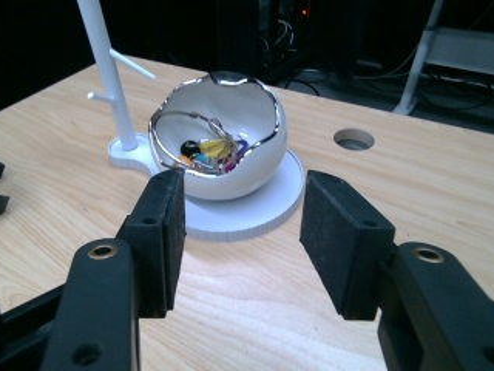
(1) Can you tell how far the bowl at x=218, y=136 is from the camera? Use inches.
Solution: 14.8
(2) Across, is the bowl at x=218, y=136 bigger than 3 inches?
Solution: Yep.
